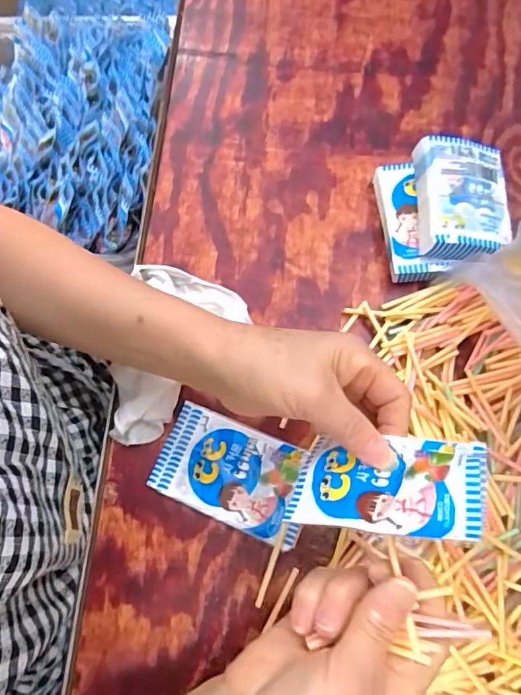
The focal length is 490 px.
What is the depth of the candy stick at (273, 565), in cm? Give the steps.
Edge pixels: (286, 523), (256, 608)
True size ≈ 6.3 cm
Apparent size = √((286 − 256)² + (608 − 523)²) = 90 px
Depth = focal length × true size ÷ apparent size = 490 × 6.3 ÷ 90 = 34.3 cm
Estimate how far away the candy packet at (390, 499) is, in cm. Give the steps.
Edge pixels: (296, 479), (485, 494)
True size ≈ 10.4 cm
Apparent size = √((485 − 296)² + (494 − 479)²) = 190 px
Depth = focal length × true size ÷ apparent size = 490 × 10.4 ÷ 190 = 26.8 cm
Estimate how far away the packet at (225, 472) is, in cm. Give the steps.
Edge pixels: (164, 442), (288, 498)
True size ≈ 10.1 cm
Apparent size = √((288 − 164)² + (498 − 442)²) = 136 px
Depth = focal length × true size ÷ apparent size = 490 × 10.1 ÷ 136 = 36.4 cm
